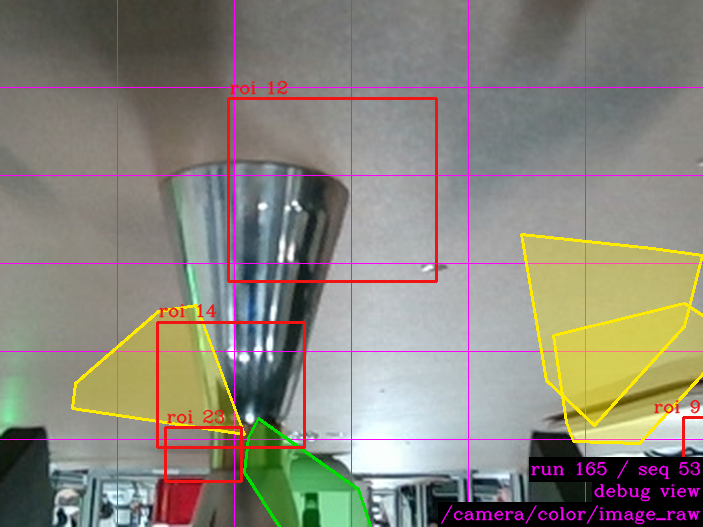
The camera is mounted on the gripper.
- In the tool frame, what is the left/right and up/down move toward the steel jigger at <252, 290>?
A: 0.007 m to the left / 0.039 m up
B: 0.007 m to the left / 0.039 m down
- A
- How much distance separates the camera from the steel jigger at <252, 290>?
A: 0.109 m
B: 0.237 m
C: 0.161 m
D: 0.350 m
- C
